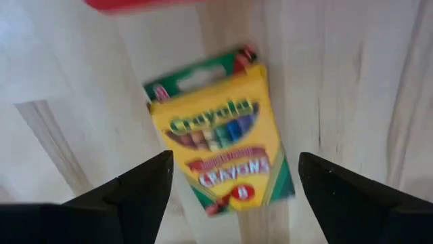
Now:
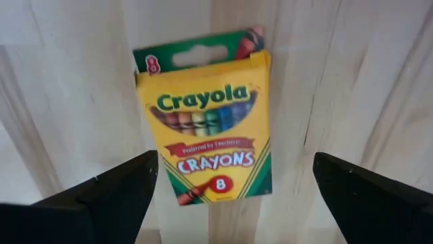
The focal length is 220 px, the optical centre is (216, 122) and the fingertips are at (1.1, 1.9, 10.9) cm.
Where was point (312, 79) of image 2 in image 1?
[312, 82]
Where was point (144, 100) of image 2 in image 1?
[159, 126]
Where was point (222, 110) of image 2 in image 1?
[229, 124]
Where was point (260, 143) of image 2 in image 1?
[272, 149]
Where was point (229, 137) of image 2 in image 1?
[241, 147]
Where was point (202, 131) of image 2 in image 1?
[215, 145]
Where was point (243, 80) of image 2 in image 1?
[243, 94]
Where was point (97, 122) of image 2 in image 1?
[124, 150]
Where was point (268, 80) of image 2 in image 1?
[267, 90]
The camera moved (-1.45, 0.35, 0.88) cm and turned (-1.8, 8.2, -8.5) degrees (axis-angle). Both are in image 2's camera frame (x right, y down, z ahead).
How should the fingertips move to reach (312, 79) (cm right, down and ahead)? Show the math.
In image 1: (312, 82)
Lens distortion: small
Without the rotation = (312, 82) rotated by (1.8, -8.2, 8.5) degrees = (282, 89)
Parallax in x = 282 - 312 = -30 px
Pixels from centre = 282 - 216 = 66 px
Depth = (focal length * move right - pixels from centre * move ahead) / parallax = (220 * (-1.45) - 66 * 0.88) / (-30) = (-319 - 58.08) / (-30) = -377.08 / (-30) = 12.6 cm
Right of the camera = (x - centre x) * depth / focal length = (312 - 216) * 12.6 / 220 = 5.5 cm
Down from the camera = (y - centre y) * depth / focal length = (79 - 122) * 12.6 / 220 = -2.5 cm
From the fingertips = (right, down, depth) - fingertips = (5.5, -2.5, 12.6) - (1.1, 1.9, 10.9) = (4.4, -4.4, 1.7) cm
Between the fingers? no
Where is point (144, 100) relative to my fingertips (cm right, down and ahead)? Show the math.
In image 1: (159, 126)
Lens distortion: small
Without the rotation = (159, 126) rotated by (1.8, -8.2, 8.5) degrees = (124, 108)
Parallax in x = 124 - 144 = -20 px
Pixels from centre = 124 - 216 = -92 px
Depth = (focal length * move right - pixels from centre * move ahead) / parallax = (220 * (-1.45) - (-92) * 0.88) / (-20) = (-319 - (-80.96)) / (-20) = -238.04 / (-20) = 11.9 cm
Right of the camera = (x - centre x) * depth / focal length = (144 - 216) * 11.9 / 220 = -3.9 cm
Down from the camera = (y - centre y) * depth / focal length = (100 - 122) * 11.9 / 220 = -1.2 cm
From the fingertips = (right, down, depth) - fingertips = (-3.9, -1.2, 11.9) - (1.1, 1.9, 10.9) = (-5.0, -3.1, 1.0) cm
Between the fingers? no
